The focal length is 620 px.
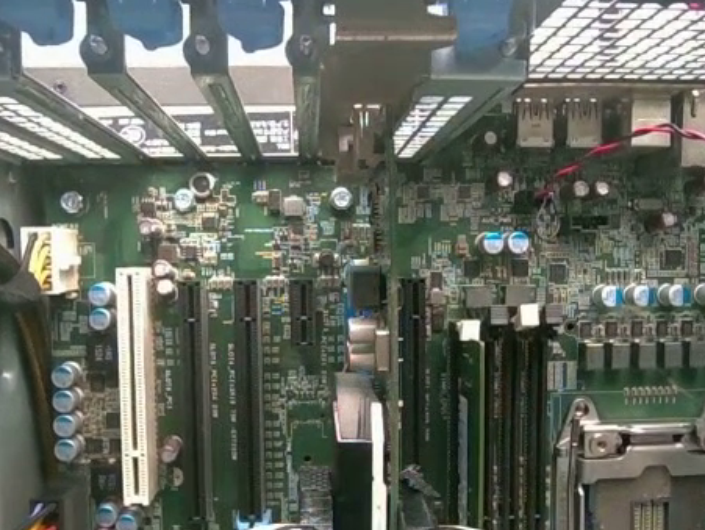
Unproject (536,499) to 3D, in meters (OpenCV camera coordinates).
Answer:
(0.072, 0.091, 0.236)

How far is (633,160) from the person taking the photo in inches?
9.31

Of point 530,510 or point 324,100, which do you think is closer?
point 324,100

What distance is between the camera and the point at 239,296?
0.743ft

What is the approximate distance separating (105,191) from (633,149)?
19.1 cm

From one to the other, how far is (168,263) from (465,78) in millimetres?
135

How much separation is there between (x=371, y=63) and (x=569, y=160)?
135mm

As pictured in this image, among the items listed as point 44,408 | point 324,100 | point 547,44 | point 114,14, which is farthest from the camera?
point 44,408

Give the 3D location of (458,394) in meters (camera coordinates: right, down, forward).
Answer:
(0.039, 0.048, 0.225)

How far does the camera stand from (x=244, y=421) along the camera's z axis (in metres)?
0.229

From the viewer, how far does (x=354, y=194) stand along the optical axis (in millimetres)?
234

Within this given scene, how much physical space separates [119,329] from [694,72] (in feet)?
0.684

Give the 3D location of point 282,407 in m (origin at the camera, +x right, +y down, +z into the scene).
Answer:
(-0.027, 0.054, 0.232)

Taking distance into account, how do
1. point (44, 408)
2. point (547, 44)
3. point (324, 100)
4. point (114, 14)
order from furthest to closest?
point (44, 408)
point (547, 44)
point (324, 100)
point (114, 14)

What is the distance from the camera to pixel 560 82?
0.204 m

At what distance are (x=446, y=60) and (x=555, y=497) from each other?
0.600 ft

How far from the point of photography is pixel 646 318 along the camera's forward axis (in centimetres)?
24.1

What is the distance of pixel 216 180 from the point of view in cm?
23.1

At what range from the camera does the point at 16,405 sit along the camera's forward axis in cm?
21.2

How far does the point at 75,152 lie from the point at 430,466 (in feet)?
0.560

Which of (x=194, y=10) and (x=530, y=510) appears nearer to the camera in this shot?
(x=194, y=10)

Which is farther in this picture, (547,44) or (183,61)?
(547,44)

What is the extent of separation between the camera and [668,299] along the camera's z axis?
236mm
